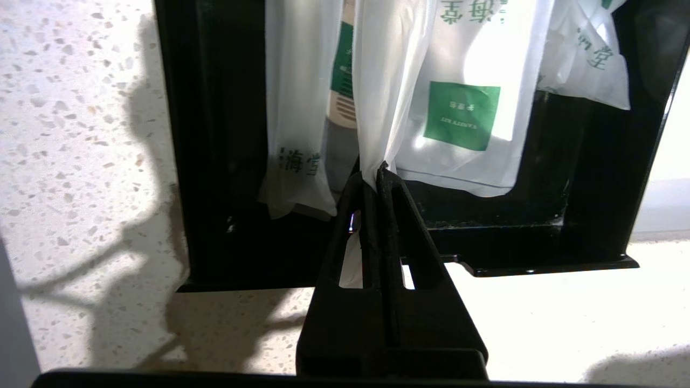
### Would the gripper, opening to 4 centimetres, be wide enough for the green label at x=463, y=112?
yes

### What should the robot do to move the green label at x=463, y=112 to where the long slim packet at x=388, y=81 is? Give the distances along the camera's left/right, up/down and forward/back. Answer in centimetres. Count right and down and forward as positive.
[-3.7, -0.6, -2.4]

